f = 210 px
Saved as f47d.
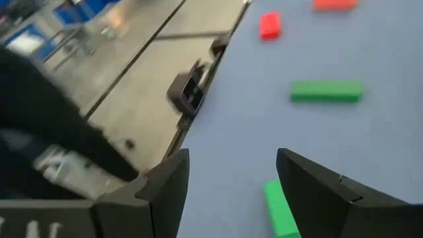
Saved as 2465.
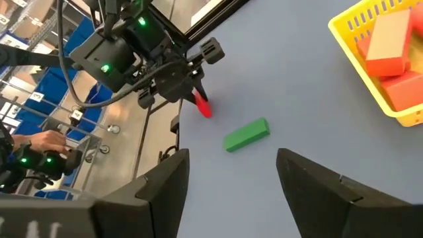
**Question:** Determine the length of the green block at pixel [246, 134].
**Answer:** approximately 7.9 cm

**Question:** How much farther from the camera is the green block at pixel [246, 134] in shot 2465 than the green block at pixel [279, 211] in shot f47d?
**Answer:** 13.9 cm

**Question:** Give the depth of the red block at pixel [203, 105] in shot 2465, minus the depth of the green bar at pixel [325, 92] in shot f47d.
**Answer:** 17.8 cm

